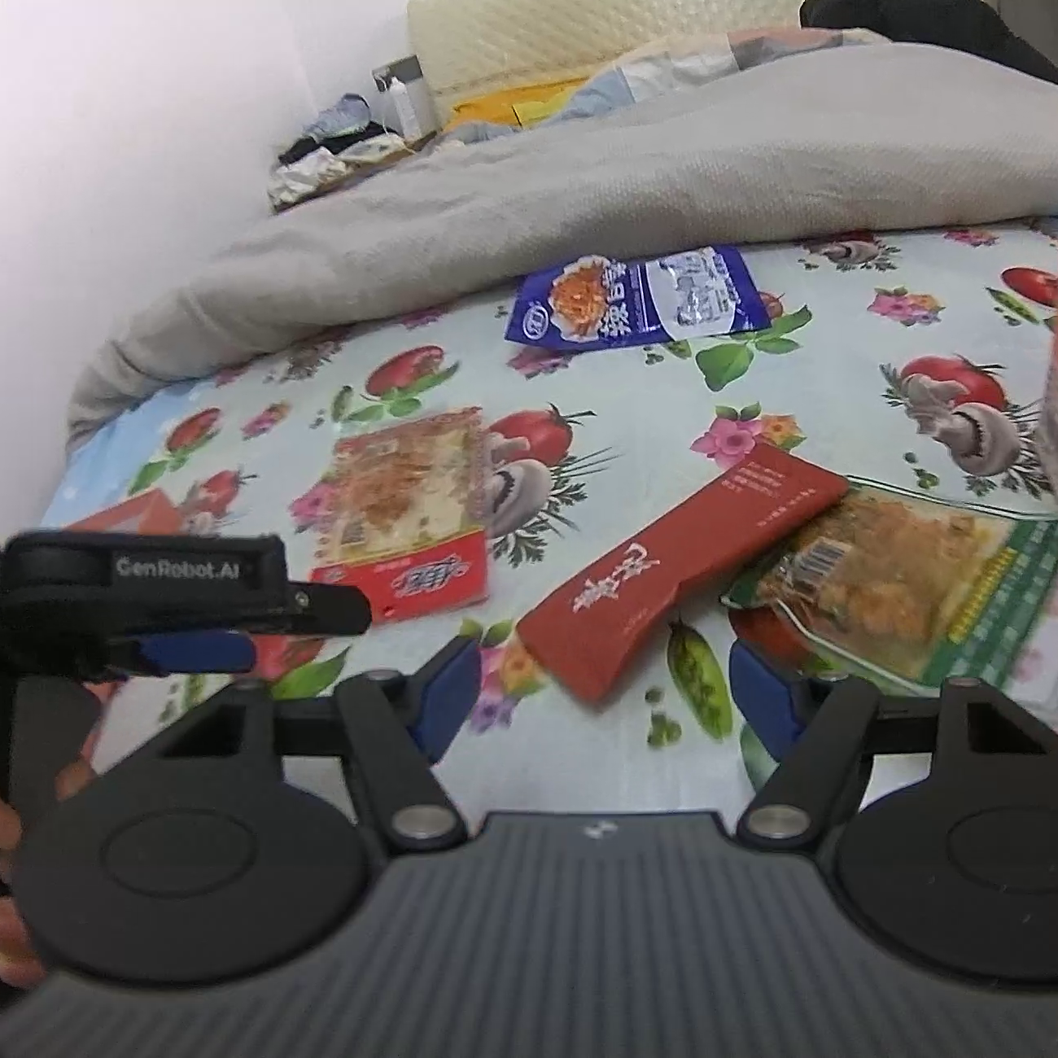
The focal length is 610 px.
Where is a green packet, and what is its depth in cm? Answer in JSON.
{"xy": [902, 589], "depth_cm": 20.1}
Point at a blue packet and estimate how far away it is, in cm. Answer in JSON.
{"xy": [591, 303], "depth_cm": 42.5}
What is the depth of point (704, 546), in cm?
24.1
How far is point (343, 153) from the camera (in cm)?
147.7
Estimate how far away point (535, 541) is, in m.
0.288
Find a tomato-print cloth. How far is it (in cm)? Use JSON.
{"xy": [604, 439], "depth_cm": 33.1}
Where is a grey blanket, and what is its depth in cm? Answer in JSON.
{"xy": [876, 137], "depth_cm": 44.4}
